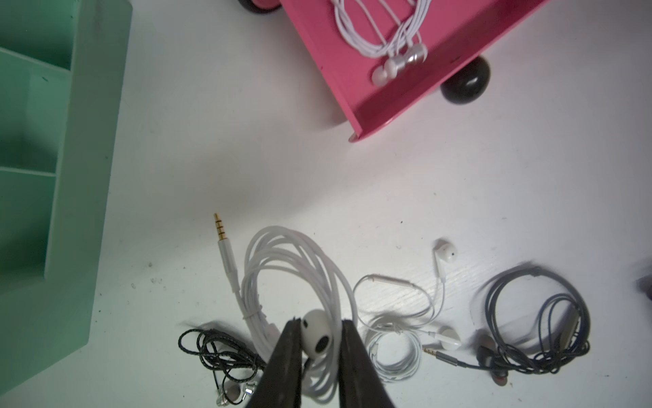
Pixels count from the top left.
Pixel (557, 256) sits 19.9 centimeters from the camera.
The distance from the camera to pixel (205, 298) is 22.4 centimeters.
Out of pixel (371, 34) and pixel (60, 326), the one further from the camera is pixel (60, 326).
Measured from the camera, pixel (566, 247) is 19.8 centimeters away.
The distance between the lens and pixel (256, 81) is 21.5 centimeters.
